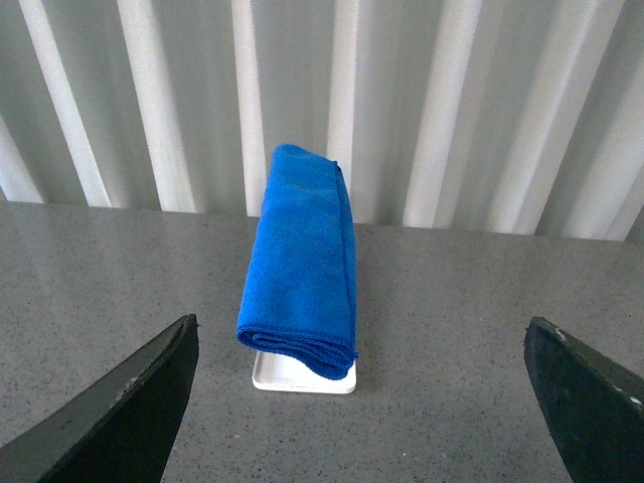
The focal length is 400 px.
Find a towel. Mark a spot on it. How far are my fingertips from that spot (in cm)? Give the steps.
Where the fingertips would meet: pixel (356, 332), depth ~ 10.2 cm
Towel: pixel (300, 262), depth ~ 35.1 cm
Ahead = object depth - fingertip depth = 35.1 - 10.2 = 24.9 cm
Right of the fingertips ~ -2.7 cm
Down from the fingertips ~ -0.9 cm
Distance = sqrt(ahead**2 + right**2 + down**2) = sqrt(24.9**2 + (-2.7)**2 + (-0.9)**2) = 25.1 cm
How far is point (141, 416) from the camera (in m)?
0.074
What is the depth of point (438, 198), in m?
0.685
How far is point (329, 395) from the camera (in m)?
0.406
